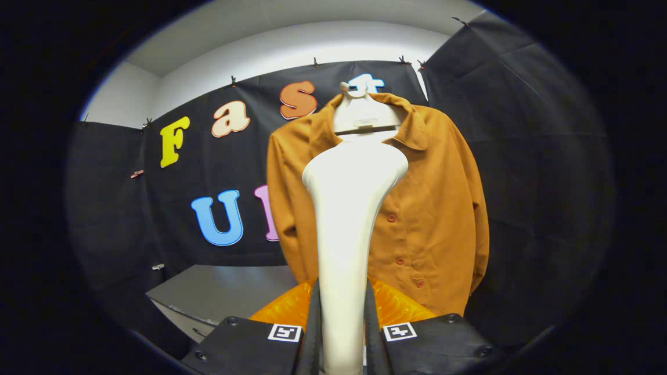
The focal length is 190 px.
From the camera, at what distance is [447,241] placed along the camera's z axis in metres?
0.308

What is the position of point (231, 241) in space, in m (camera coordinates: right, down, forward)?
(-0.546, 0.318, 0.864)

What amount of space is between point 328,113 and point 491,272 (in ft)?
3.159

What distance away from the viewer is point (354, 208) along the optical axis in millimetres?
127

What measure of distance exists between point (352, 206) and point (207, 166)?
1038mm

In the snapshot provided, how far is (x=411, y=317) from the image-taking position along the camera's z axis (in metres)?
0.070

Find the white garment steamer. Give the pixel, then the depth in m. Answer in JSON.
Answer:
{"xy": [347, 227], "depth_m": 0.122}

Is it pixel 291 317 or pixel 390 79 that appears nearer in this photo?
pixel 291 317

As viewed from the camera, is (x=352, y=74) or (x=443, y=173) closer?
(x=443, y=173)

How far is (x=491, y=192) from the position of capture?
2.013 feet

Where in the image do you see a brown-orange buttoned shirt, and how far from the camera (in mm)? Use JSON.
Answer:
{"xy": [432, 203], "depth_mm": 321}

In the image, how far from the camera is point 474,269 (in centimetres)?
33.9

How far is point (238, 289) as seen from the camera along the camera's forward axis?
0.379 m

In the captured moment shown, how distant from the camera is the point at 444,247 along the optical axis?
0.308 meters

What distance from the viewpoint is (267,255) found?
871 millimetres

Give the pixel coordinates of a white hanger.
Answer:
(365, 112)

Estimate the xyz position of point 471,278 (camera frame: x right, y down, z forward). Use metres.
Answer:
(0.302, 0.225, 0.286)

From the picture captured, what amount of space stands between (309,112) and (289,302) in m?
0.987

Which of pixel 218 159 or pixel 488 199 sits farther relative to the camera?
pixel 218 159

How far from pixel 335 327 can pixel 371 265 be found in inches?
10.08
